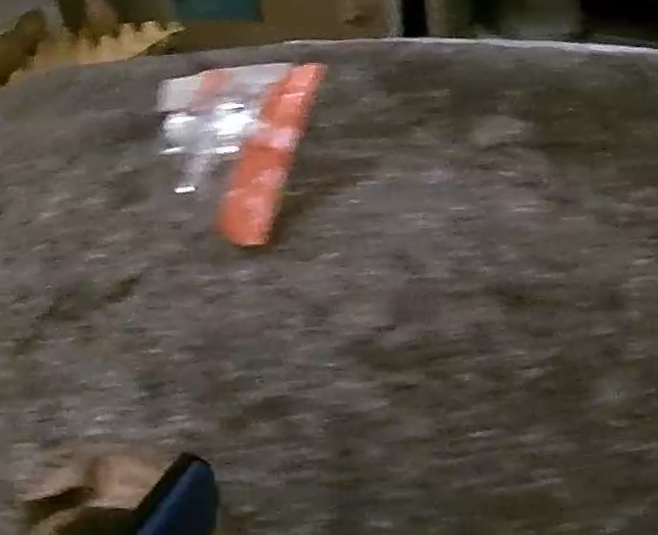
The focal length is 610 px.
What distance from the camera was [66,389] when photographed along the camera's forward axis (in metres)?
0.220

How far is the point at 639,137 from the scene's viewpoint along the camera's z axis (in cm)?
29.0

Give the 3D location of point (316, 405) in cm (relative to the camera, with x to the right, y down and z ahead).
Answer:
(-0.5, 4.5, 19.6)

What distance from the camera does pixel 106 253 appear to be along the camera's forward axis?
0.284 metres

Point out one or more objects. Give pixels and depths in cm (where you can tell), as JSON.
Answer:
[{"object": "paper scrap", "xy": [87, 498]}, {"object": "desk", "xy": [509, 321], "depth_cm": 20.8}, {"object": "wrapper", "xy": [249, 144], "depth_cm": 26.2}]

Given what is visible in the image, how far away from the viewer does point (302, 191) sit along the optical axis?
295mm

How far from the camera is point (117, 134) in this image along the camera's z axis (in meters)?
0.377

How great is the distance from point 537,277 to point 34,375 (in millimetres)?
208

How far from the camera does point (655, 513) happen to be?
140 millimetres

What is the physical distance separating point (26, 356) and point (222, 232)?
0.107 m

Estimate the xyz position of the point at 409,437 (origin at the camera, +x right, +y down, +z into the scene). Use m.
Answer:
(0.024, 0.052, 0.180)

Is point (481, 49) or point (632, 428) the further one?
point (481, 49)

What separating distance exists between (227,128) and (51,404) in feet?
0.462

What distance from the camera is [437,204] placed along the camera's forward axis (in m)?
0.271

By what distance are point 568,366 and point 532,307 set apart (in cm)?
3.1

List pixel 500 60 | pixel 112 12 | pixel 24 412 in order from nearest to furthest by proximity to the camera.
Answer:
pixel 24 412, pixel 500 60, pixel 112 12

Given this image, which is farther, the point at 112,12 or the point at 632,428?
the point at 112,12

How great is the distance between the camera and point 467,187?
278 millimetres
